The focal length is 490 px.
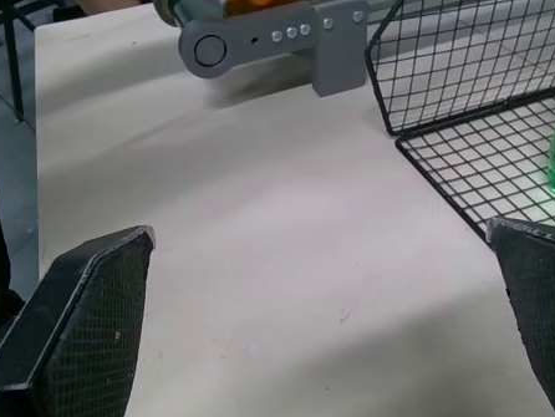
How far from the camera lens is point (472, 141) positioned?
1.062 feet

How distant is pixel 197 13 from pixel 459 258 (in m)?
0.226

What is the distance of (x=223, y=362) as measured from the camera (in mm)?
216

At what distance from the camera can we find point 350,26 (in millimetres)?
345

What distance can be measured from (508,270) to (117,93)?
37.1 centimetres

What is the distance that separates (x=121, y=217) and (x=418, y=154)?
7.44 inches

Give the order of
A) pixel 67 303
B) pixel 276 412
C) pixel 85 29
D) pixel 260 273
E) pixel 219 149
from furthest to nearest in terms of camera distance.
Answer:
pixel 85 29, pixel 219 149, pixel 260 273, pixel 276 412, pixel 67 303

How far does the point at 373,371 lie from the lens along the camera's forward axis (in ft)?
0.687

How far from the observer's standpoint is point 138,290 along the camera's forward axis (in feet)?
0.300

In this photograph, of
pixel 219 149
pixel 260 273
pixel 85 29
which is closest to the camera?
pixel 260 273

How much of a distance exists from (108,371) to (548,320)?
7.1 cm

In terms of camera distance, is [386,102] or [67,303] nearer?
[67,303]

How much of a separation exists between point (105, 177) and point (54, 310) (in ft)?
0.903

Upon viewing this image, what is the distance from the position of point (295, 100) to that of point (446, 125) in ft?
0.365

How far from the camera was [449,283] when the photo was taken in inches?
9.48

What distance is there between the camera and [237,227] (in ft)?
0.912

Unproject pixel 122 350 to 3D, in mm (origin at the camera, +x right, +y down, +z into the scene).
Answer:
(-26, 24, 81)

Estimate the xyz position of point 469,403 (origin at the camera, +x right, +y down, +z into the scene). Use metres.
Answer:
(0.077, 0.078, 0.194)

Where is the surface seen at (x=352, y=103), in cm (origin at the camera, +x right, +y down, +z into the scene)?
(5.6, -7.7, 36.5)

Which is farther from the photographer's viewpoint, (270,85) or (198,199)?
(270,85)

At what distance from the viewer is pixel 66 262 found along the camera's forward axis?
7.4 centimetres

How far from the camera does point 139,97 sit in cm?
39.5
